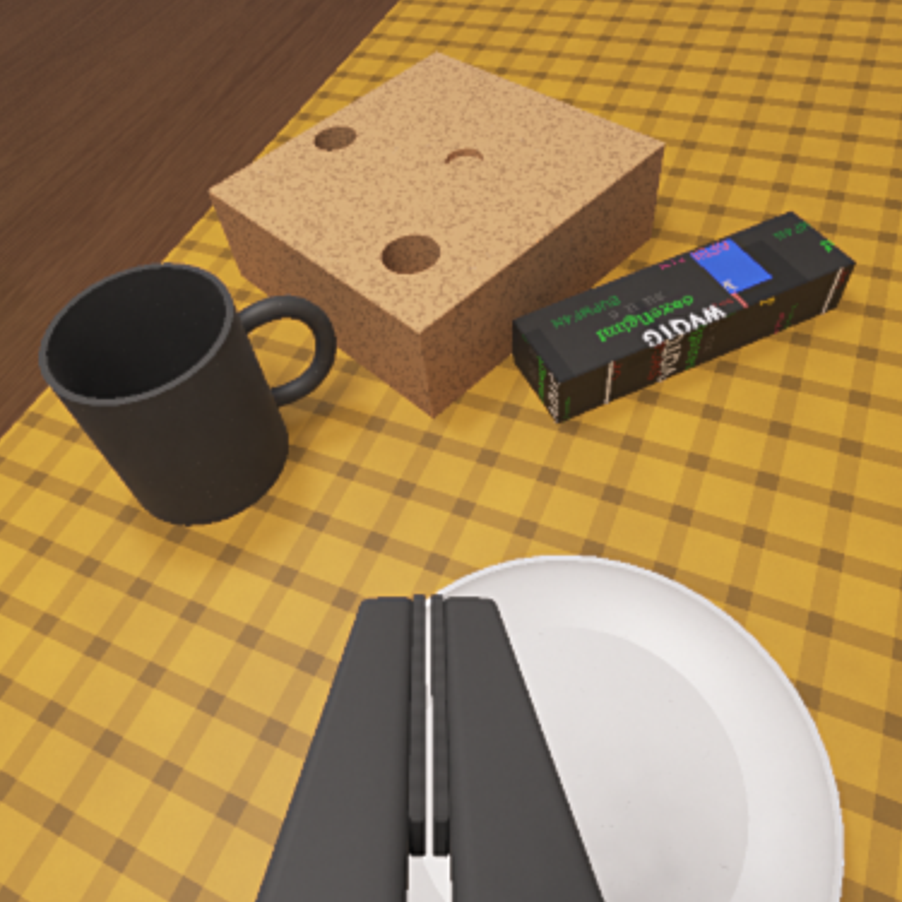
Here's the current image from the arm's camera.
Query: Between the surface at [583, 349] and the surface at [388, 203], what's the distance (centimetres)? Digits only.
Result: 12
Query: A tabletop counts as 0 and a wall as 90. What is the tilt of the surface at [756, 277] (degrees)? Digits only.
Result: 0
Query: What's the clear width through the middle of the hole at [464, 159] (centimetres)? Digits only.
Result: 2
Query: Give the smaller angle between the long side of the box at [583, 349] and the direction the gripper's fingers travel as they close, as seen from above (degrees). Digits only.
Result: 23
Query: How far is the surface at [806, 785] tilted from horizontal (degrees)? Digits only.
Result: 33
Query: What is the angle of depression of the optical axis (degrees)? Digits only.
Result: 54
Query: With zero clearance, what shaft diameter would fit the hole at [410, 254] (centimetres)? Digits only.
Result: 3
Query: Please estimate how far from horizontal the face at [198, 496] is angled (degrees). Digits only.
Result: 90
